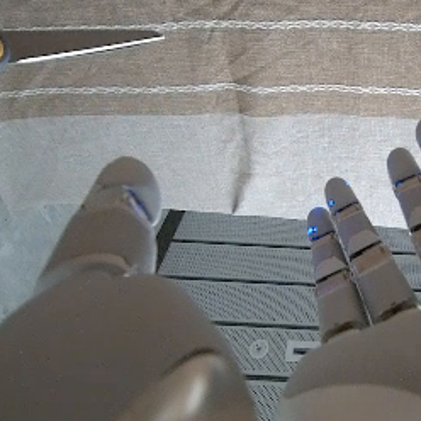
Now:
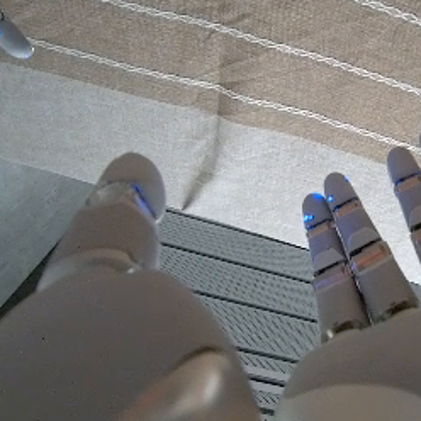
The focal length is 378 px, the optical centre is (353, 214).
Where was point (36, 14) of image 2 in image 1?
[56, 63]
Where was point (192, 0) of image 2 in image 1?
[186, 4]
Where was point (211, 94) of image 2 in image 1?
[228, 94]
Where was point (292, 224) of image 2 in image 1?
hidden
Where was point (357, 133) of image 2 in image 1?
[382, 93]
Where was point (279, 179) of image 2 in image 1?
[314, 162]
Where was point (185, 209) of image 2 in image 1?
[235, 212]
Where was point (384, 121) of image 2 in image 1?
[409, 72]
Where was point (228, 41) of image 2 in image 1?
[229, 35]
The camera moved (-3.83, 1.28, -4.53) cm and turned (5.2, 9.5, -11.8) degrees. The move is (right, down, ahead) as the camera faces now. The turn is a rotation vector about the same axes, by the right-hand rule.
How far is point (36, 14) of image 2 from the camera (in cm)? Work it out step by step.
Same point in image 1: (56, 63)
Lens distortion: small, but non-square pixels can throw off triangulation
Depth ≈ 69.7 cm
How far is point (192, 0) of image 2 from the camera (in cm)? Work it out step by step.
Same point in image 1: (186, 4)
Lens distortion: small, but non-square pixels can throw off triangulation
Depth ≈ 67.0 cm
